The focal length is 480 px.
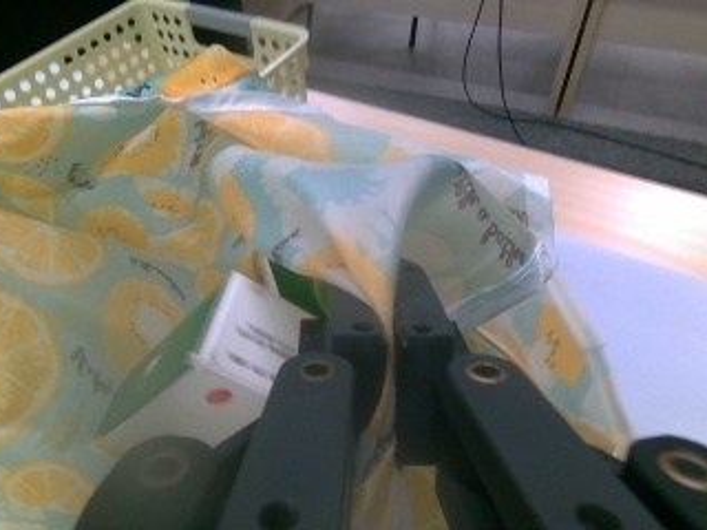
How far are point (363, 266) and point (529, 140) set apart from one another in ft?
4.705

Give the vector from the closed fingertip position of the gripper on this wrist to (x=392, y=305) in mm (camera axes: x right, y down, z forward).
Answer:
(4, 1, -21)

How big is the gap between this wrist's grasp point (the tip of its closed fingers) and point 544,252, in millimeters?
65

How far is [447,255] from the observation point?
0.139 metres

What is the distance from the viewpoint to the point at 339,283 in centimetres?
10.0

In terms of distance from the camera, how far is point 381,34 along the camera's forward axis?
1.840m

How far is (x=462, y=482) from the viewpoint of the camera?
0.070 m

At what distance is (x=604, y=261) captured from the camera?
0.321 m

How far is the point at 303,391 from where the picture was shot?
0.217ft

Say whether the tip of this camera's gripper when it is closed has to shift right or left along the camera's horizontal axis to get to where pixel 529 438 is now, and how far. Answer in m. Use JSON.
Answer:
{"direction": "right", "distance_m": 0.018}

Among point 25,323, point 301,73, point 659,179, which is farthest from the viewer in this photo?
point 659,179

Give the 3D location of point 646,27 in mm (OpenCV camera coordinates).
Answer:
(719, -585, 1211)

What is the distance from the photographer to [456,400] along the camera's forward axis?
6.7cm

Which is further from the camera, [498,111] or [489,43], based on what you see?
[489,43]

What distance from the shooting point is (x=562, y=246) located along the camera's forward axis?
328 millimetres

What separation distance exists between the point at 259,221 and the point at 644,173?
1.399m

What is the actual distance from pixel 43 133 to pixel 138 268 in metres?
0.058

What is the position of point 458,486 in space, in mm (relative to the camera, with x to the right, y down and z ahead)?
(15, 32, 71)

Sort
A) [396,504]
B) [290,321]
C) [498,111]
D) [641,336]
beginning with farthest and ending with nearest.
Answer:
1. [498,111]
2. [641,336]
3. [290,321]
4. [396,504]

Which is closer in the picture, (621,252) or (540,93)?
(621,252)

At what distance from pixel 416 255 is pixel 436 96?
1553 mm

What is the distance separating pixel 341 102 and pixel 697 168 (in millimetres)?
1195

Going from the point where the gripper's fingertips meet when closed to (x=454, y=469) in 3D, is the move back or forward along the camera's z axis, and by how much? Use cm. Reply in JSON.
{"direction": "back", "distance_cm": 4.0}

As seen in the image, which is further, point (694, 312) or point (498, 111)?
point (498, 111)

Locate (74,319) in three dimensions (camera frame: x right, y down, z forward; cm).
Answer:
(-9.3, 1.8, 15.4)

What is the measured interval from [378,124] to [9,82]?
1.037ft

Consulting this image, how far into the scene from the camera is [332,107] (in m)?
0.476
